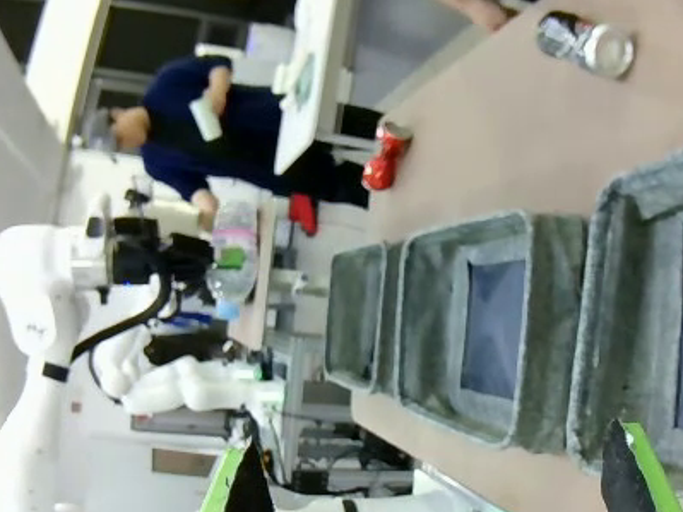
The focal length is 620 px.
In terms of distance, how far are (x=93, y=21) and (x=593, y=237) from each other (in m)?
6.444

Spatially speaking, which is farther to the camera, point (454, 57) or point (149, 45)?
point (149, 45)

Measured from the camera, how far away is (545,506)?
0.561 meters

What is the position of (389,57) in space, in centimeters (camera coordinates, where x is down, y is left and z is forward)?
(-142.5, -32.0, 433.3)

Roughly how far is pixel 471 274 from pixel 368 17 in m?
3.996

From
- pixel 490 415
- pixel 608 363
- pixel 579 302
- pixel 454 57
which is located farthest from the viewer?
pixel 454 57

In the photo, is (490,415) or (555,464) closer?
(555,464)

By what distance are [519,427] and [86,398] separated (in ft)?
17.370

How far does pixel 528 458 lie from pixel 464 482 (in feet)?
0.461

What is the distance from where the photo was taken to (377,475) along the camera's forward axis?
8.325 ft

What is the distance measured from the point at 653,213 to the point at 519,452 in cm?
30.9

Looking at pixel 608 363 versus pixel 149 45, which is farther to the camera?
pixel 149 45

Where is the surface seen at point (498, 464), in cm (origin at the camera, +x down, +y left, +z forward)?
(23.3, -17.3, 65.6)

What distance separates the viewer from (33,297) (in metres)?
0.761

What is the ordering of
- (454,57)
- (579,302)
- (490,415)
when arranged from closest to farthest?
(579,302) < (490,415) < (454,57)

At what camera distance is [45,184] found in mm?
5260

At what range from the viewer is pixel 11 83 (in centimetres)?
383.8

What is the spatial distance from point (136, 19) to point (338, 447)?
527.1cm

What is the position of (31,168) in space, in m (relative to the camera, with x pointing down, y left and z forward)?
(-0.738, 2.576, 4.736)

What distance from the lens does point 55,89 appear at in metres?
5.676

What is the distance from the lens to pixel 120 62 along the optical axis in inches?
239.36

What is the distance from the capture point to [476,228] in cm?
66.2

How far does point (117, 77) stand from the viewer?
6.069m
